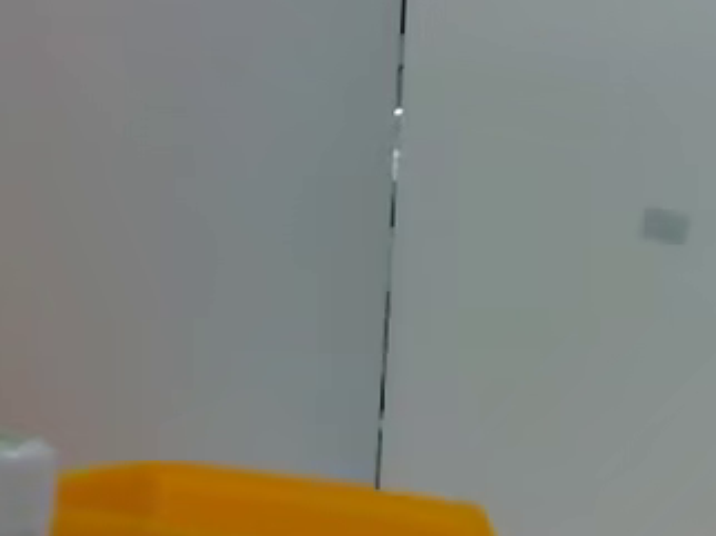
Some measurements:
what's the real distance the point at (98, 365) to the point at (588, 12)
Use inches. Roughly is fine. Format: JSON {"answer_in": 15}
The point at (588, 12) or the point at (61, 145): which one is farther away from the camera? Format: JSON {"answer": "point at (588, 12)"}
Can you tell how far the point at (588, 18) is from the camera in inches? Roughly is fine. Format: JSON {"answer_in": 34}
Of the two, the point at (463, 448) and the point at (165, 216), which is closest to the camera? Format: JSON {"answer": "point at (165, 216)"}
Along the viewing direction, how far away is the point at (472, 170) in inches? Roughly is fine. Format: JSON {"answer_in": 36}
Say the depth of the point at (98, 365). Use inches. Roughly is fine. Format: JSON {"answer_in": 28}
